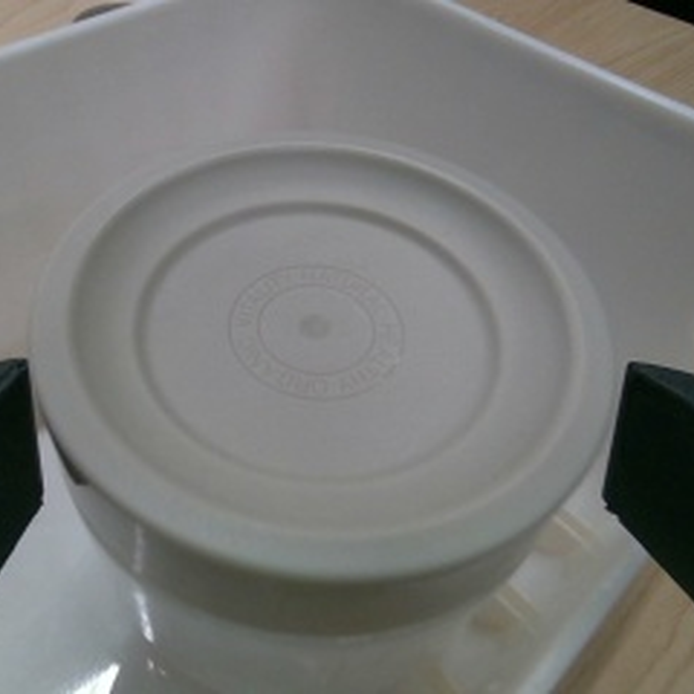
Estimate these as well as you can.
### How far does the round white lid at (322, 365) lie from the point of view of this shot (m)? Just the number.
0.084

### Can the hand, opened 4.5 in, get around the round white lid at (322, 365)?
Yes.

